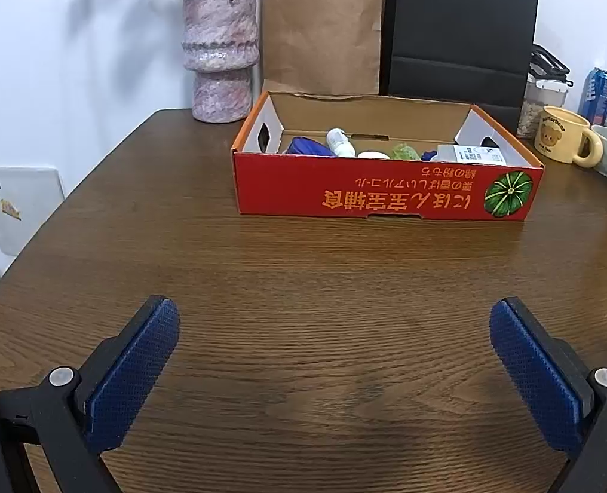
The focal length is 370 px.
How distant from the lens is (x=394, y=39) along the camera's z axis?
487 millimetres

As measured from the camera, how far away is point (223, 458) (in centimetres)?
18.4

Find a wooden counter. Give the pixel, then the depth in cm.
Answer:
(336,266), 31.6 cm

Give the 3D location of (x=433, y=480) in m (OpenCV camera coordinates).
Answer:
(0.069, 0.137, 0.170)

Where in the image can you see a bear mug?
(566, 134)

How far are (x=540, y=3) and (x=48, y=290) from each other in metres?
0.895

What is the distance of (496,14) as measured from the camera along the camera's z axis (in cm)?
44.2

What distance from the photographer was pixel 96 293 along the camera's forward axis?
0.279 m

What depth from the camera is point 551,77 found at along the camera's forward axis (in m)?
0.496

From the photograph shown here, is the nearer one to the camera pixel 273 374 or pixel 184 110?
pixel 273 374

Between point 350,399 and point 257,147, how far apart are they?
29.1 cm

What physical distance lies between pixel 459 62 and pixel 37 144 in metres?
0.966

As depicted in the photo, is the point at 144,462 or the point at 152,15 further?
the point at 152,15

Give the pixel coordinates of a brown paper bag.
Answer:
(321, 33)

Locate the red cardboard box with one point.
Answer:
(387, 185)

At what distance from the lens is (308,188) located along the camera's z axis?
1.146 ft

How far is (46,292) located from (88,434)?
0.927 ft

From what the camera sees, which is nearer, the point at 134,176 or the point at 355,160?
the point at 355,160

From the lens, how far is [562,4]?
48.7 centimetres

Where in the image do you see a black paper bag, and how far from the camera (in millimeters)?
(462, 27), 465 millimeters

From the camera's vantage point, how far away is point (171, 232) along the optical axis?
348mm

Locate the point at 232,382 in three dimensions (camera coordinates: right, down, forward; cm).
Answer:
(-4.7, 8.9, 22.6)
